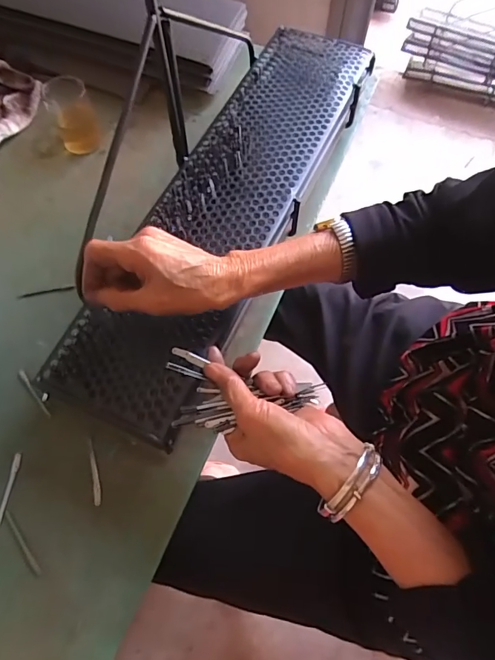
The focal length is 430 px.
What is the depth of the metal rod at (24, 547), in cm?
39.2
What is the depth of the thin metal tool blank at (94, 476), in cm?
43.0
